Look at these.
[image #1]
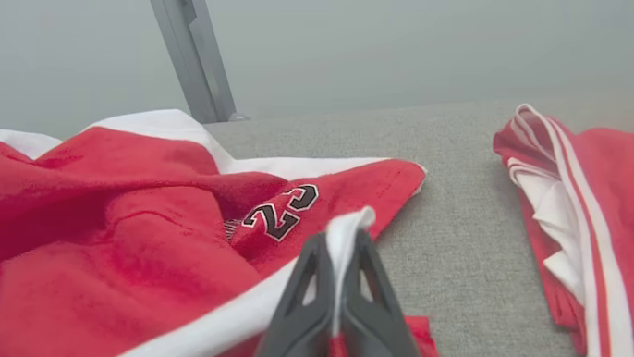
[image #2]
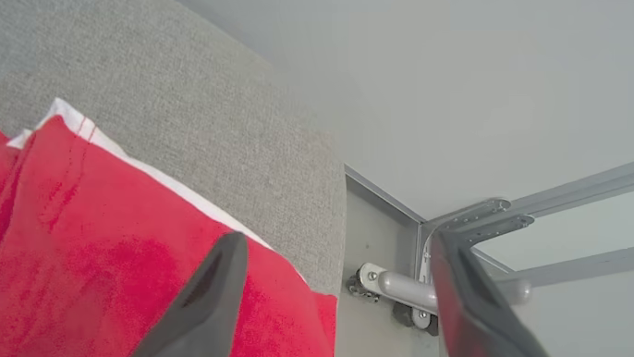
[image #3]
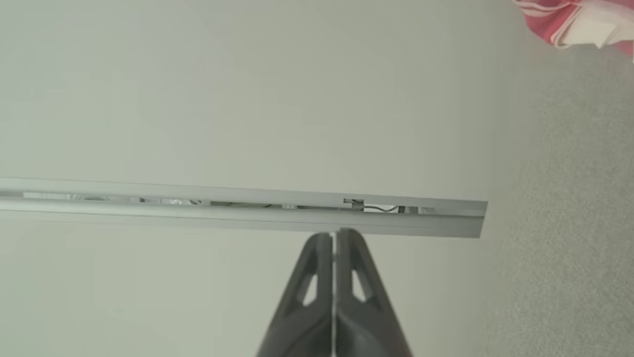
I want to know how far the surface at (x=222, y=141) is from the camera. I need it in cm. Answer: Roughly 64.7 cm.
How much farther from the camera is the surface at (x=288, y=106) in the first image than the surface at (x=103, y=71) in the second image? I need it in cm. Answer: 40.1 cm.
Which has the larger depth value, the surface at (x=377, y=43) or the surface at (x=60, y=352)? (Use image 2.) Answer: The surface at (x=377, y=43).
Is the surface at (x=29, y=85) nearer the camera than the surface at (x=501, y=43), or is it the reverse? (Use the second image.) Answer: The surface at (x=29, y=85).
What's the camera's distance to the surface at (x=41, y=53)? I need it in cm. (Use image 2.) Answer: Roughly 22.8 cm.
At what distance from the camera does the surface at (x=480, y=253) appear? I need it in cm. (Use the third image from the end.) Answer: Roughly 20.8 cm.
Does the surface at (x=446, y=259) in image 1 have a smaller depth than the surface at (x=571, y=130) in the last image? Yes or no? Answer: Yes.
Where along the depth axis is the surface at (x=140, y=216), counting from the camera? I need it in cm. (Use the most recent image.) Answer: Roughly 68.6 cm.
